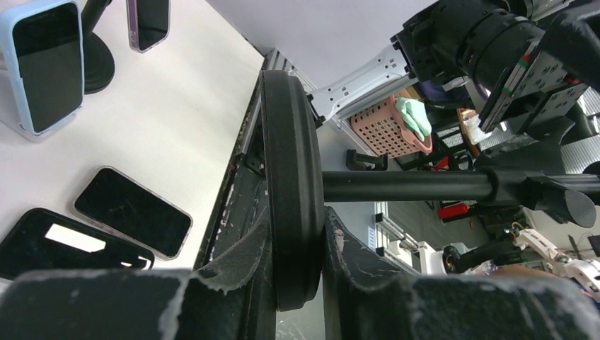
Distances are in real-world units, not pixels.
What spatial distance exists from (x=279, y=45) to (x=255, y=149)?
362mm

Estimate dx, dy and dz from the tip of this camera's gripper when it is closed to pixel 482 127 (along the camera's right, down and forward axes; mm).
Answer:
(154, -55, 111)

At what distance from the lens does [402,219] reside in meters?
3.052

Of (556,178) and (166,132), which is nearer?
(556,178)

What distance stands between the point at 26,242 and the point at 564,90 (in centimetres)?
52.6

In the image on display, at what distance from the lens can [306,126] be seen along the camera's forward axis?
0.397 ft

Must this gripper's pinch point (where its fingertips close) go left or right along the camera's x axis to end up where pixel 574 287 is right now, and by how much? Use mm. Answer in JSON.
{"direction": "right", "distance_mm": 31}

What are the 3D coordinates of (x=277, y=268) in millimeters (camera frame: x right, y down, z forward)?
(-10, 36, 112)

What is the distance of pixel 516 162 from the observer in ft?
0.818

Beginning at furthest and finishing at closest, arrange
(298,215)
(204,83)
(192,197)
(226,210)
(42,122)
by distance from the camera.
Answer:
(204,83)
(226,210)
(192,197)
(42,122)
(298,215)

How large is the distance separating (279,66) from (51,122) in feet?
1.886

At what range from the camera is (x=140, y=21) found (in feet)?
1.091

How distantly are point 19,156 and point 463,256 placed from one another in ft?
3.724

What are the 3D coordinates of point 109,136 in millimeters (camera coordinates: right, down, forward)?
(-277, -49, 429)

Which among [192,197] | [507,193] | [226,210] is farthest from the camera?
[226,210]

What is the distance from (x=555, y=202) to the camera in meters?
0.219

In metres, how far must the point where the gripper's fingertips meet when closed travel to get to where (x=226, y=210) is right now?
0.415

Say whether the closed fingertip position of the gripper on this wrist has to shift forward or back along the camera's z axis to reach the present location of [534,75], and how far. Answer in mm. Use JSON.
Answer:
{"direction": "forward", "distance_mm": 62}

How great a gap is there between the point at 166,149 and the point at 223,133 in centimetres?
13.1

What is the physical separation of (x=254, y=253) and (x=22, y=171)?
391 millimetres

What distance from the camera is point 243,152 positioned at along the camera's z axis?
2.013 ft

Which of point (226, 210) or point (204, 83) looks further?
point (204, 83)

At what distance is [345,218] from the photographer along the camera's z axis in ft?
2.636

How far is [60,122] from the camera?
36.8 centimetres

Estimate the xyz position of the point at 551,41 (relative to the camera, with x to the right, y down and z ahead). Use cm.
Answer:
(14.9, -7.8, 18.3)

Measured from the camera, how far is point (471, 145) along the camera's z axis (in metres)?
3.199

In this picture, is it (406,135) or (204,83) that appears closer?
(204,83)
